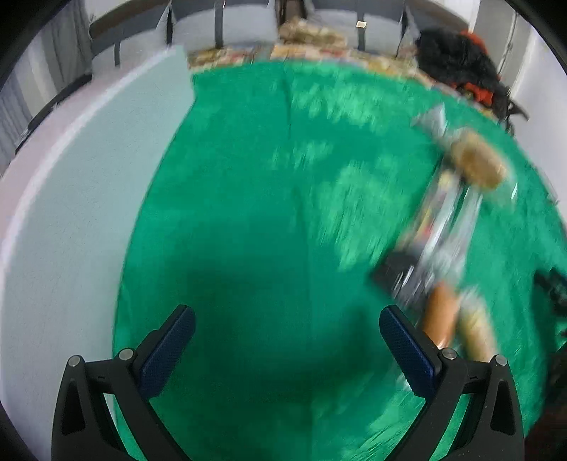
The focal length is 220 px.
The distance from the camera to point column 403, row 331 is 8.2 cm.
The real-world distance between point column 335, row 284 and point column 293, row 239 is approximately 4.2 cm.
The distance between the camera and point column 293, row 239 comes out to 15.1 cm.
The estimated depth of point column 391, row 315 from the camera is 9.7 cm.
From the viewpoint of this photo, point column 398, row 180 is 18.3 cm away.
The distance between the camera and point column 331, row 380 comes out to 10.9 cm.
Point column 391, row 315 and point column 331, row 380 sit about 5.3 cm from each other.
